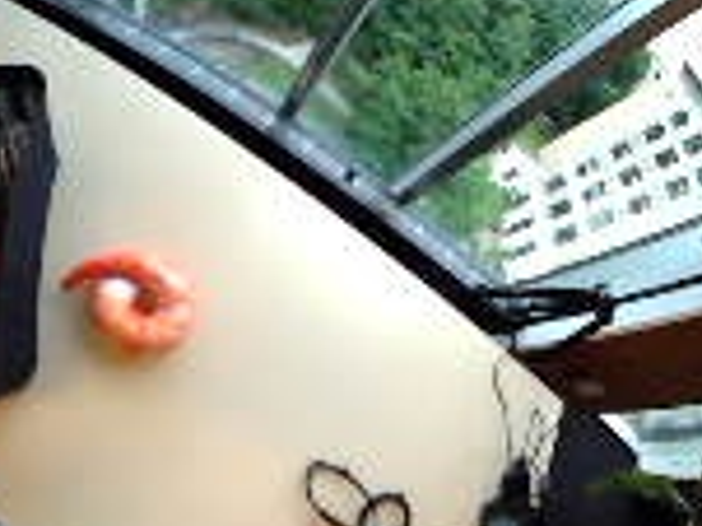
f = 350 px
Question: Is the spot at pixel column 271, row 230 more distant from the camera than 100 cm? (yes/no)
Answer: no

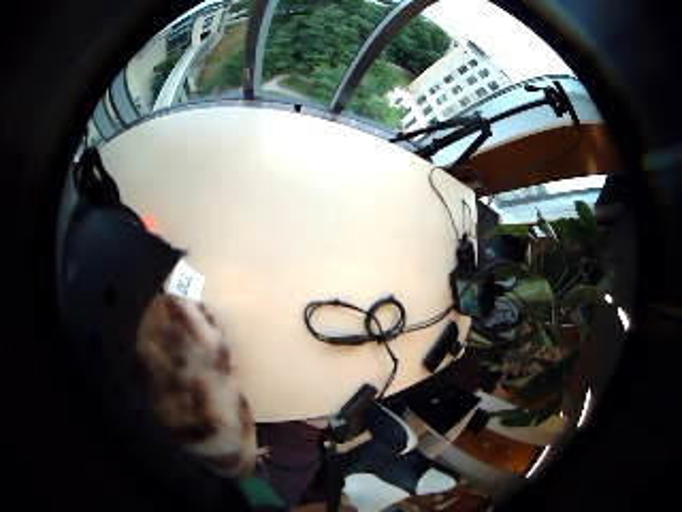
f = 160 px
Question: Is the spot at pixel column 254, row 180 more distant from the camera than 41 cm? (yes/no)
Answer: no

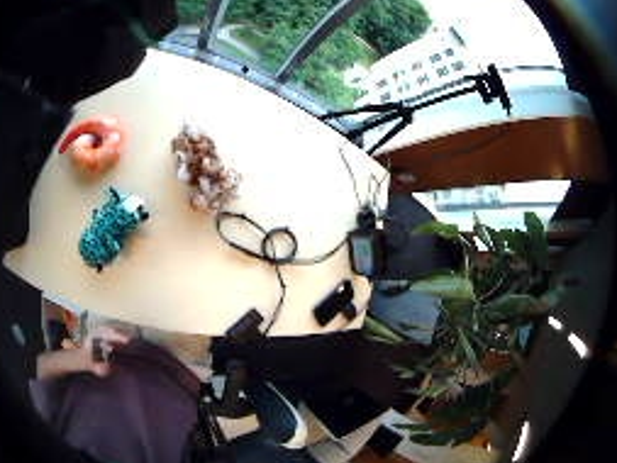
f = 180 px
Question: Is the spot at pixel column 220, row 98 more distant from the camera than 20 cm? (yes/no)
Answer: yes

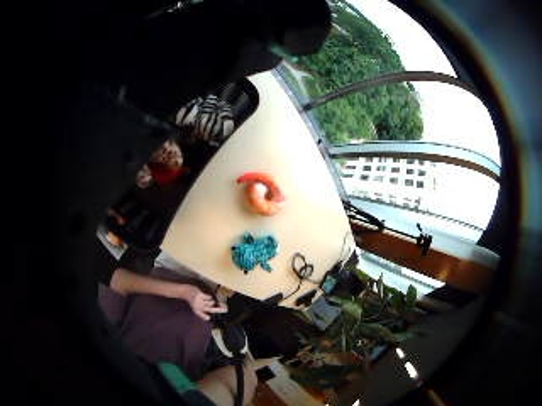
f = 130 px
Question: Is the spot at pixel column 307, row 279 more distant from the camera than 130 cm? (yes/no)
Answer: no

